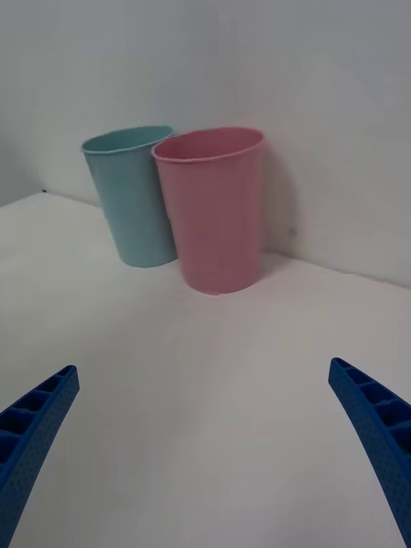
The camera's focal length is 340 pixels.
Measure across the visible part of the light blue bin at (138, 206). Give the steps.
Real size ≈ 26.1 cm
Opposite edges: (127, 128), (130, 265)
Apparent size = √((130 − 127)² + (265 − 128)²) = 137 px
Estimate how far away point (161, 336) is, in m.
0.487
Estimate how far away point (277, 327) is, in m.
0.475
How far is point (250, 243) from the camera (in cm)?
51.1
